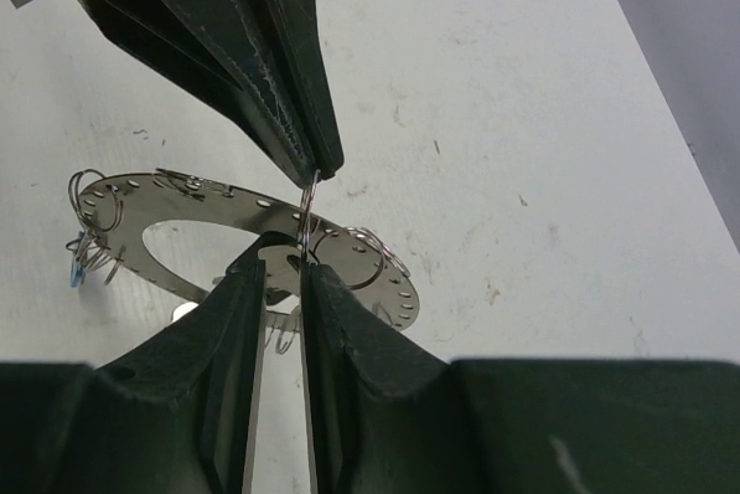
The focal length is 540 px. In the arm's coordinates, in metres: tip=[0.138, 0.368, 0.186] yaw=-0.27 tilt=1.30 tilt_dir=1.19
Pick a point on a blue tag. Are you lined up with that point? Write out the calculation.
Blue tag: pixel (76, 272)
Spot straight below the gripper: (166, 355)
Error right in the picture ≈ -0.055 m
Error up in the picture ≈ 0.041 m
Picture right, in the arm's axes = (cos(yaw), sin(yaw)) = (cos(-0.27), sin(-0.27)) = (0.964, -0.267)
Picture up, in the arm's axes = (-sin(yaw), cos(yaw)) = (0.267, 0.964)
Move = error right × picture right + error up × picture up = -0.055 × (0.964, -0.267) + 0.041 × (0.267, 0.964) = (-0.042, 0.054) m
New position = tip + move = (0.138, 0.368) + (-0.042, 0.054) = (0.096, 0.422) m
Distance to move = √((-0.042)² + 0.054²) = 0.068 m
Lined up (within 0.02 m)? 0.068 ≥ 0.02, so no
